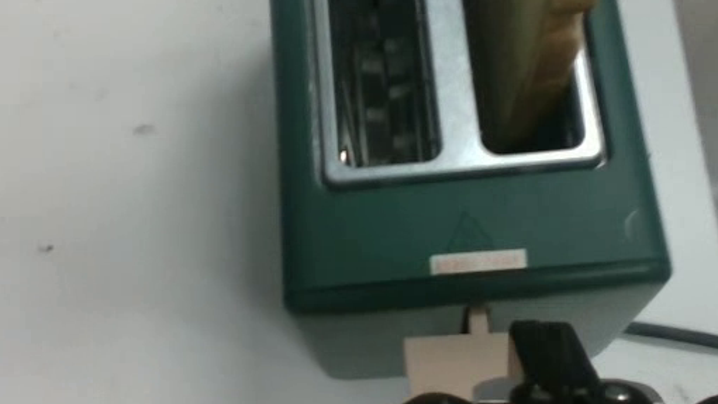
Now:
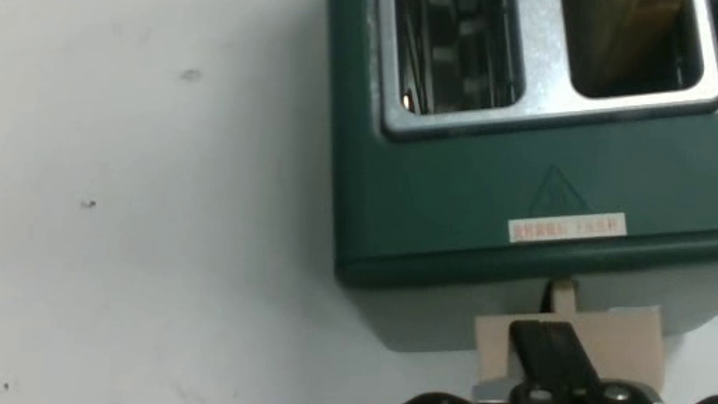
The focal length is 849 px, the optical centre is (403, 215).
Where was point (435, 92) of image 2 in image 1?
[369, 147]
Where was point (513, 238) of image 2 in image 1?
[434, 271]
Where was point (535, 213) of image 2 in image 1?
[452, 249]
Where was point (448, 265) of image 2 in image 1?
[381, 294]
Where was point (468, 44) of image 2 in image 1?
[397, 106]
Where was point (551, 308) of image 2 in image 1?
[468, 331]
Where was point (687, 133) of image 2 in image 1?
[574, 184]
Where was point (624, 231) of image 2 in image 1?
[525, 264]
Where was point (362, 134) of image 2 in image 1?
[306, 183]
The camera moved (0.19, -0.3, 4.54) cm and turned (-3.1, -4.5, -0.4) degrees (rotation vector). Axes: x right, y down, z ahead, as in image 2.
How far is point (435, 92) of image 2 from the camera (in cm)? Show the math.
In image 1: (369, 147)
Lens distortion: small
Corrected for the turn = (369, 147) rotated by (3.1, 4.5, 0.4) degrees = (436, 100)
Disparity in y = 100 - 92 = 8 px, too small to triangulate
Estimated depth ≈ 33.7 cm
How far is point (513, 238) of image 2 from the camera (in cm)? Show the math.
In image 1: (434, 271)
Lens distortion: small
Corrected for the turn = (434, 271) rotated by (3.1, 4.5, 0.4) degrees = (501, 226)
Disparity in x = 501 - 513 = -12 px
Pixels from centre = 501 - 403 = 98 px
Depth = (focal length * move right - pixels from centre * move ahead) / disparity = (849 * 0.19 - 98 * 4.54) / (-12) = (161.31 - 444.92) / (-12) = -283.61 / (-12) = 23.6 cm
